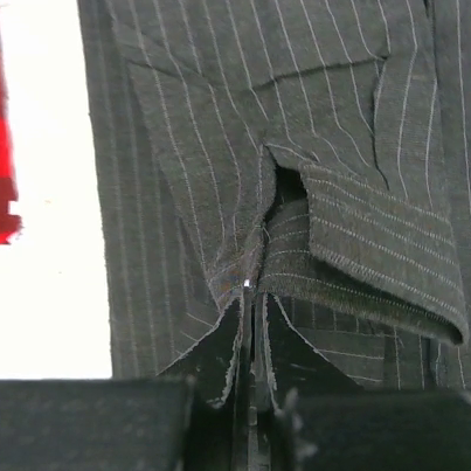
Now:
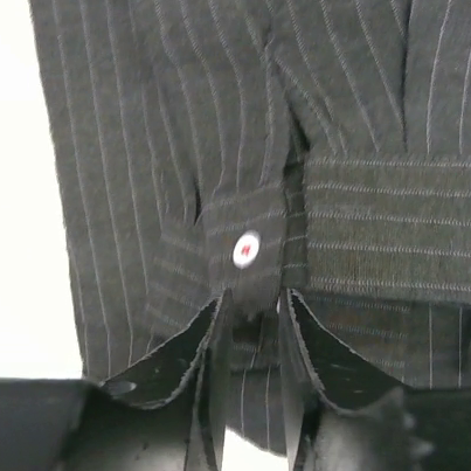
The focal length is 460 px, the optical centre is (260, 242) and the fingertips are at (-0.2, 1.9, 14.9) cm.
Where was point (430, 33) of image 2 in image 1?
[392, 129]
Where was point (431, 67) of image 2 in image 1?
[396, 151]
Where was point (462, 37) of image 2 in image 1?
[418, 134]
